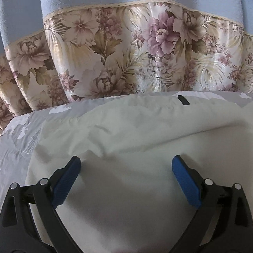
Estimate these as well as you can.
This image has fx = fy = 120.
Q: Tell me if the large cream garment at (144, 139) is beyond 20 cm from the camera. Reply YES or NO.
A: NO
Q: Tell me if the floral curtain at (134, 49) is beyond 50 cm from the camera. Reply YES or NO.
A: NO
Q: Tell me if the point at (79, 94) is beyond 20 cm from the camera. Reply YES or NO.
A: YES
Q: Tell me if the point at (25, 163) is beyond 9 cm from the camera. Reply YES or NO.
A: YES
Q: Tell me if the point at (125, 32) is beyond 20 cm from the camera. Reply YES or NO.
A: YES
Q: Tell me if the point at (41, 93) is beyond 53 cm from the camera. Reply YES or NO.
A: NO
